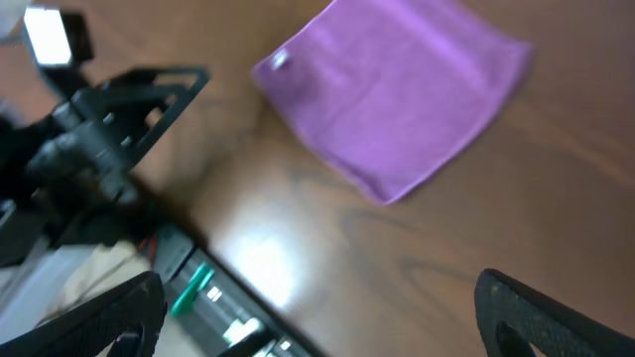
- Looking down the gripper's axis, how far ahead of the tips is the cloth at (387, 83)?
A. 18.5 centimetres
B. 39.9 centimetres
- B
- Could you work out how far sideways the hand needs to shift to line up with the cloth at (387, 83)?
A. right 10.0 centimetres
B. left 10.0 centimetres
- A
